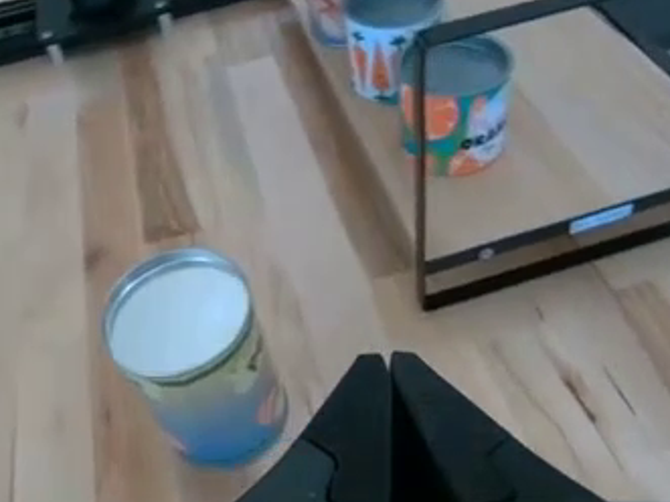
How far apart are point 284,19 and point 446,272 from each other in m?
0.355

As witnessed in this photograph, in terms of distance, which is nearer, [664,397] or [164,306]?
[164,306]

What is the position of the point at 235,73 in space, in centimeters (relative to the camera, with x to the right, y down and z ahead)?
(-8.6, -15.2, 56.9)

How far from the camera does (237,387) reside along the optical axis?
29.1 cm

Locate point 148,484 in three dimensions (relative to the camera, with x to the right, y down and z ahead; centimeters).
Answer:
(-9.7, 12.1, 33.4)

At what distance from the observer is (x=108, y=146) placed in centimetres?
52.3

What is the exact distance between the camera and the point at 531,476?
0.065 meters

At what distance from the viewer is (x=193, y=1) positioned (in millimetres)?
640

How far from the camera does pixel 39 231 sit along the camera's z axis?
0.468 meters

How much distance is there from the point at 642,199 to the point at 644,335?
0.075 metres

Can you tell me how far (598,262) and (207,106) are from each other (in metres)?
0.325

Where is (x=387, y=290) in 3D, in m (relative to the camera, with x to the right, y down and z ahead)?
(0.031, 0.024, 0.399)

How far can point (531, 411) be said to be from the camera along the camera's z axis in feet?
1.112

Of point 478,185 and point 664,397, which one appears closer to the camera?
point 664,397

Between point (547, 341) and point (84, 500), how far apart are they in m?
0.262

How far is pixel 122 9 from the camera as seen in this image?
2.021ft

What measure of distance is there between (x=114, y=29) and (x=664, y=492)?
1.870ft

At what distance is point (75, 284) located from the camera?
430 millimetres

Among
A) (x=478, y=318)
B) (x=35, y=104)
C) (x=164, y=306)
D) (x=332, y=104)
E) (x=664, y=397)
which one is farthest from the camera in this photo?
(x=35, y=104)

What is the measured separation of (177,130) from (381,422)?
0.482 metres

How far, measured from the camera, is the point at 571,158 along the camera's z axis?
39.3cm

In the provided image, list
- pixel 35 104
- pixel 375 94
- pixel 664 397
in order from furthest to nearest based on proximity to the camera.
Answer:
pixel 35 104, pixel 375 94, pixel 664 397

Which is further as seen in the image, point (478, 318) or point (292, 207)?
point (292, 207)
